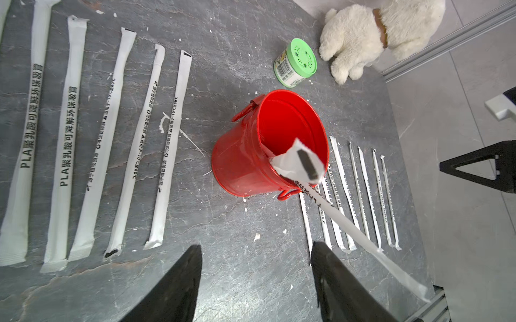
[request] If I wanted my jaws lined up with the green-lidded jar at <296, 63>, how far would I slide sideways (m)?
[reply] 0.067 meters right
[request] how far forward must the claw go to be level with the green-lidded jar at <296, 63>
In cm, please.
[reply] 27.9 centimeters
